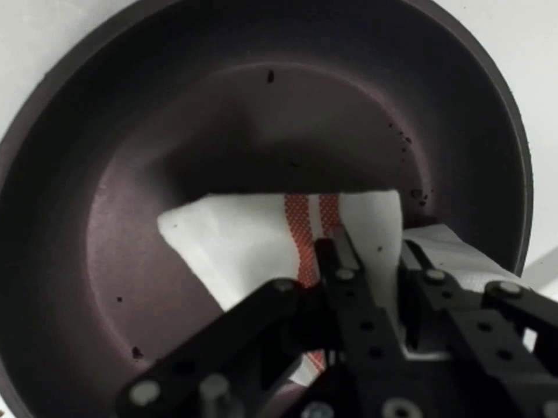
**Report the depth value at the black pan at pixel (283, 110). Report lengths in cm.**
25.6 cm.

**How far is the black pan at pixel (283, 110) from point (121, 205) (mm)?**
110 mm.

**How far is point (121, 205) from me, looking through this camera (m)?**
0.244 m.

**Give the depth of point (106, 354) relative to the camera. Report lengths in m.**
0.258 m.

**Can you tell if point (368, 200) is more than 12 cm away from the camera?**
Yes.

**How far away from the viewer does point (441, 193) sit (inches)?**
11.9 in.

